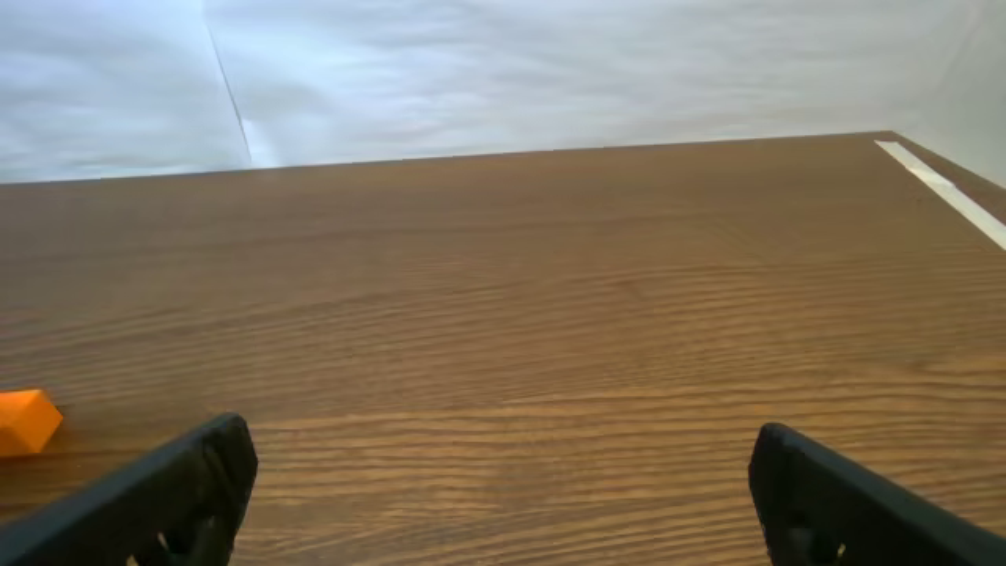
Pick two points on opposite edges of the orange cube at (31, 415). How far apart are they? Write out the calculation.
Physical span ≈ 3.7 cm
Opposite edges: (31, 389), (31, 453)
Span in the image = 453 - 389 = 64 px
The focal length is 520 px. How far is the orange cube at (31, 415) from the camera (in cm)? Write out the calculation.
Depth = focal length · physical span / span in the image = 520 · 3.7 / 64 = 30.1 cm
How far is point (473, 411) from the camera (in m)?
0.315
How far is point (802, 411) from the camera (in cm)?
30.9
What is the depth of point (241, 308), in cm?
39.9
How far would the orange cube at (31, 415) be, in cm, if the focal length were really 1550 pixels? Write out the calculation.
Depth = focal length · physical span / span in the image = 1550 · 3.7 / 64 = 89.6 cm
